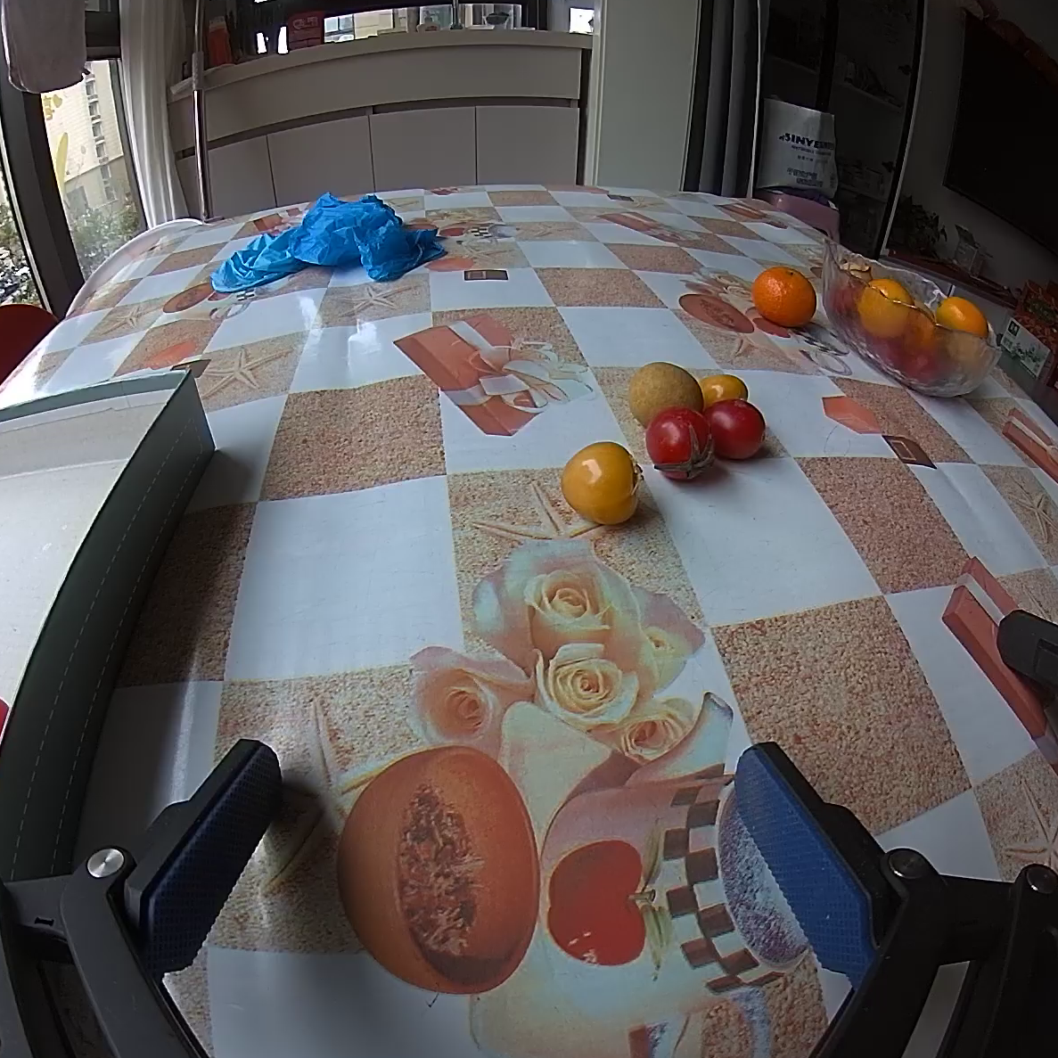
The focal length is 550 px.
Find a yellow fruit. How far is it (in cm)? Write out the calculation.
Location: (602, 476)
Endpoints: (594, 521), (605, 442)
Size in pixels = √((605 - 594)² + (521 - 442)²) = 80 px
Real size ≈ 2.2 cm
Depth = focal length · real size / size in pixels = 550 · 2.2 / 80 = 15.1 cm
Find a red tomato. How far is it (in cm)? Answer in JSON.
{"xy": [677, 436], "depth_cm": 15.8}
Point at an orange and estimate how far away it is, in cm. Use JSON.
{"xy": [781, 291], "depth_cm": 24.6}
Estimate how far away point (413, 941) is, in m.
0.090
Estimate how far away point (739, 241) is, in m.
0.384
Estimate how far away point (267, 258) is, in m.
0.301
